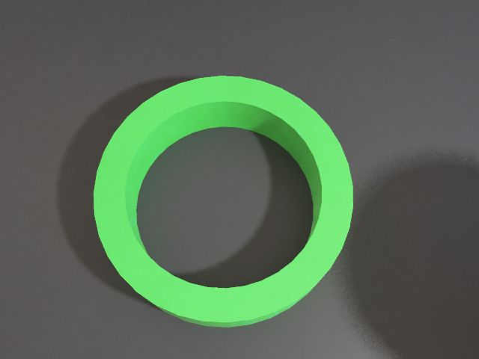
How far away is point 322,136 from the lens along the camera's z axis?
0.684ft

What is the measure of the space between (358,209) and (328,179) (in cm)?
3.0

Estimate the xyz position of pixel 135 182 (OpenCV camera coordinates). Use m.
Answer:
(-0.043, 0.001, 0.216)

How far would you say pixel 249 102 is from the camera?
8.41 inches

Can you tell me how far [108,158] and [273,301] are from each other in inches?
3.32

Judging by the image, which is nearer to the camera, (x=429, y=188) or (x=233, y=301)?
(x=233, y=301)

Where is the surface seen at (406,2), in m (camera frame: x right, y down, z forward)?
(0.083, -0.088, 0.260)

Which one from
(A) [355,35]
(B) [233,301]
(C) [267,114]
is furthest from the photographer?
(A) [355,35]

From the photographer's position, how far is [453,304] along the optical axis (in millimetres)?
210

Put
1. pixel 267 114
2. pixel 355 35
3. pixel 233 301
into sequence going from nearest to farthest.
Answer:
pixel 233 301
pixel 267 114
pixel 355 35

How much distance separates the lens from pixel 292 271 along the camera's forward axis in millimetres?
190

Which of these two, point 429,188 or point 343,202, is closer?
point 343,202

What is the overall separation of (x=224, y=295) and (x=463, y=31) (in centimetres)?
17.6

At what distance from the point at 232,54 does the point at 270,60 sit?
0.061 ft

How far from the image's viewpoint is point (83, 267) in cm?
21.4

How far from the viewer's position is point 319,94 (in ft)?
0.795

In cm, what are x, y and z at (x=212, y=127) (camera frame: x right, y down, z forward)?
(-1.2, -2.4, 23.6)

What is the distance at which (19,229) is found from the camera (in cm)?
22.0

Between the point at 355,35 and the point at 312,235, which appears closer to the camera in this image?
the point at 312,235

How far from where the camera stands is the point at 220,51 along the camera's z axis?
0.819ft

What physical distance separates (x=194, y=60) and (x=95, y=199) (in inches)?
3.46

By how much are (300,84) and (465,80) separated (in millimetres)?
78

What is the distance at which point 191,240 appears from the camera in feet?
0.716
